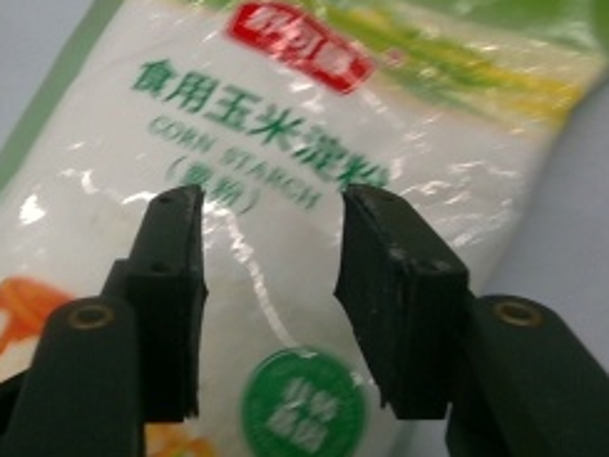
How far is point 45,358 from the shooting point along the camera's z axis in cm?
6.1

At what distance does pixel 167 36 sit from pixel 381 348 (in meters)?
0.112

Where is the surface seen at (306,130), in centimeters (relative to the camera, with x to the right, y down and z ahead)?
(0.0, -2.6, 14.2)

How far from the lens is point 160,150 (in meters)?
0.142

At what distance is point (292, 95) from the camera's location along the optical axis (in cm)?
14.4

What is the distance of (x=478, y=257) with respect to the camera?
142 mm

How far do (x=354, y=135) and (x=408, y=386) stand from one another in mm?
79

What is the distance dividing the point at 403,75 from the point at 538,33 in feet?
0.138

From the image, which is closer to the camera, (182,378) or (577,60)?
(182,378)

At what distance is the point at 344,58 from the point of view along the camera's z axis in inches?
5.80

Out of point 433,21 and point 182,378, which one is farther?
point 433,21

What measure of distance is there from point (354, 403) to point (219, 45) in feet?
0.328

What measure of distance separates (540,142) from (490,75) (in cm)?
2.2

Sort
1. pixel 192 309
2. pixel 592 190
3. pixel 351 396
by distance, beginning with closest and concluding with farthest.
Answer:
pixel 192 309
pixel 351 396
pixel 592 190

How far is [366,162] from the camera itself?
0.143m

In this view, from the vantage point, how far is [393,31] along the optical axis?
15.1cm

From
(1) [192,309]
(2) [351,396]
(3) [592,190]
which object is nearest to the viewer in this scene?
(1) [192,309]

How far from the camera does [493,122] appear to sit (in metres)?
0.148

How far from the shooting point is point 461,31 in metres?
0.155

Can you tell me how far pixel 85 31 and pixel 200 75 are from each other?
0.073 m

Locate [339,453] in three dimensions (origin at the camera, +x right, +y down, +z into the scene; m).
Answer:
(0.007, 0.051, 0.126)

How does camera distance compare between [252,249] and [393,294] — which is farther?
[252,249]

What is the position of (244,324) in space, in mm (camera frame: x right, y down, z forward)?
(-15, 23, 130)
